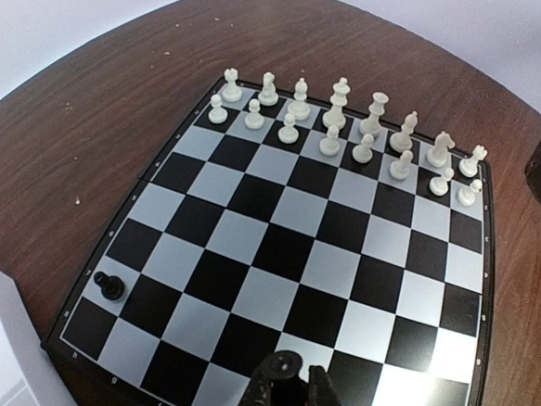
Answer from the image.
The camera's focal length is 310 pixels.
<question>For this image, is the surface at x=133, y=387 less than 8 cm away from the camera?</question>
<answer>No.</answer>
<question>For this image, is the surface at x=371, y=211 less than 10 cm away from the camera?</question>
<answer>No.</answer>
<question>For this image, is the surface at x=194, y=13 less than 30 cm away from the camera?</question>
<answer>No.</answer>
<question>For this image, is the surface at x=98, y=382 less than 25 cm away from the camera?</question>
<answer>Yes.</answer>
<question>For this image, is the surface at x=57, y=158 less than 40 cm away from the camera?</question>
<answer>Yes.</answer>
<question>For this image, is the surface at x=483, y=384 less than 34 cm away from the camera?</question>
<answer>Yes.</answer>
